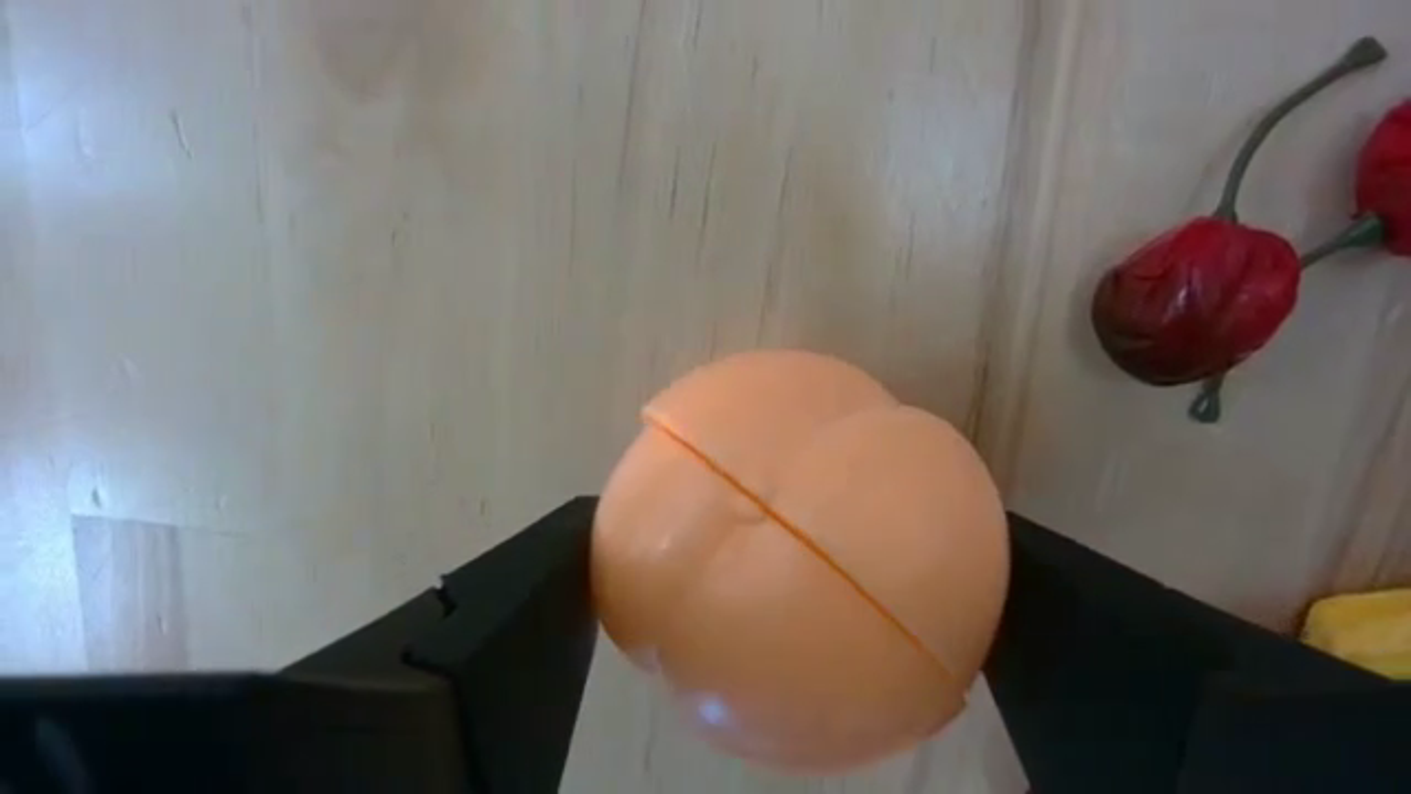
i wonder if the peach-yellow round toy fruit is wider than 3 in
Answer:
Nope
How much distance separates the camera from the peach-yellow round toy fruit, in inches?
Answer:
Around 3.1 in.
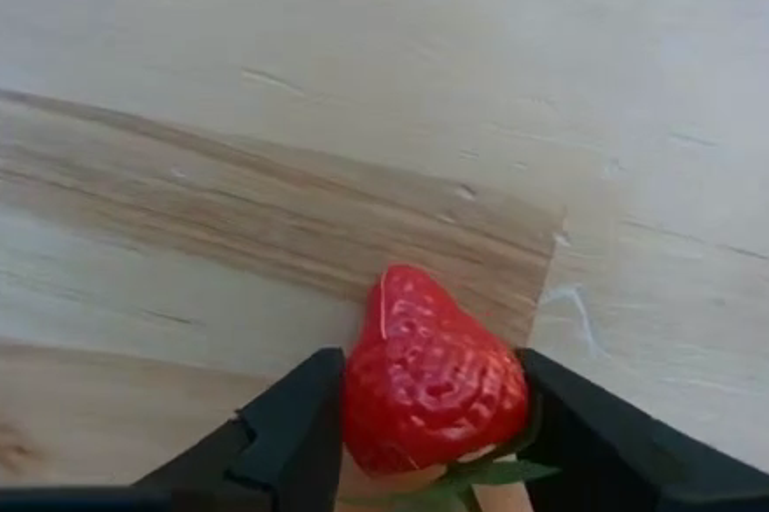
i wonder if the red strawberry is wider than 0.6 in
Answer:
Yep
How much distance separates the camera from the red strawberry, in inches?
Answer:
Around 3.5 in.
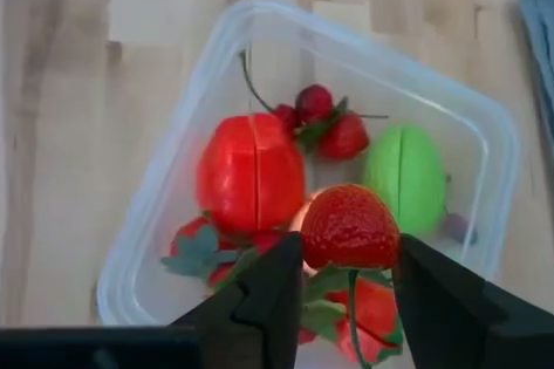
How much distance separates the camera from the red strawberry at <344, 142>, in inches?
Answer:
Around 8.8 in.
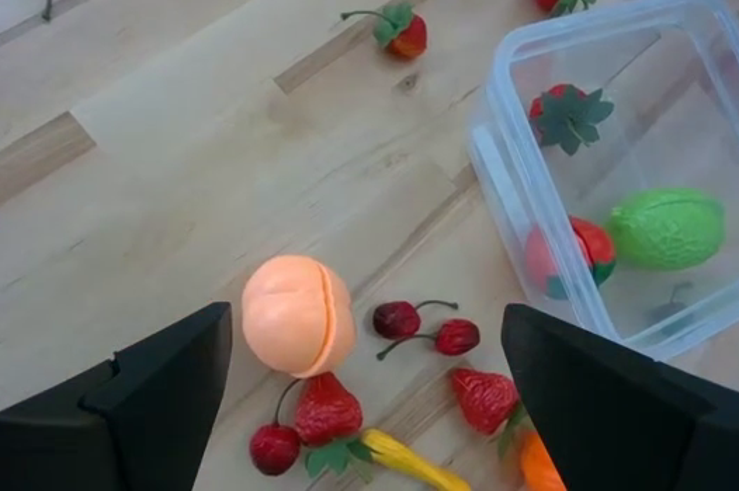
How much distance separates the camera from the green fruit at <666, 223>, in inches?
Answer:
Around 10.0 in.
